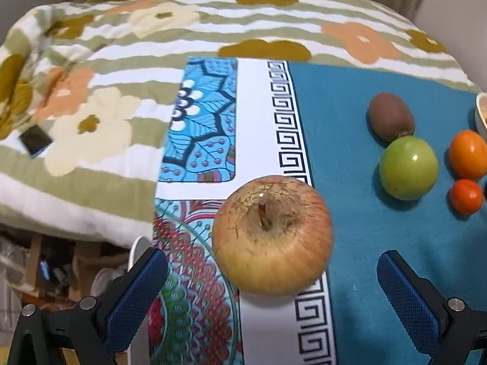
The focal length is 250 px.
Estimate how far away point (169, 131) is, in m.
0.217
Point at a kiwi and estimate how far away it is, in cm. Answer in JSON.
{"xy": [391, 118], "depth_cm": 22.0}
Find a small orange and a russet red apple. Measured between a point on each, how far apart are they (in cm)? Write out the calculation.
Small orange: pixel (465, 195), depth ≈ 18.9 cm
Russet red apple: pixel (271, 231), depth ≈ 12.2 cm
Offset in the image plane ≈ 18.6 cm
Depth offset = 18.9 - 12.2 = 6.7 cm
Straight-line distance = √(offset in the image plane² + depth offset²) = √(18.6² + 6.7²) = 19.8 cm
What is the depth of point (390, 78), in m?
0.312
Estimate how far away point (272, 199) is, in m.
0.132
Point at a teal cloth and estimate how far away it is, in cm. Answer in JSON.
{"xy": [474, 257], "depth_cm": 18.3}
